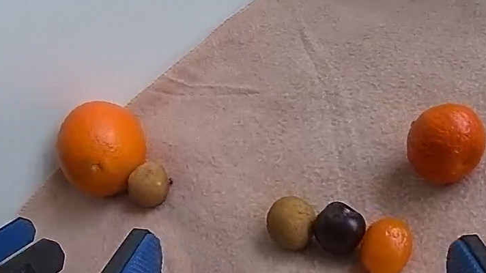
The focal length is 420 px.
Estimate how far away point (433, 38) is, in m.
0.275
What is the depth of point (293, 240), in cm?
20.0
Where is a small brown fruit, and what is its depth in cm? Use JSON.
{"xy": [148, 185], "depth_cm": 24.5}
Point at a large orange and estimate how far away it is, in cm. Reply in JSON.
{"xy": [99, 145], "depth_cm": 24.2}
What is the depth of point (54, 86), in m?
0.273
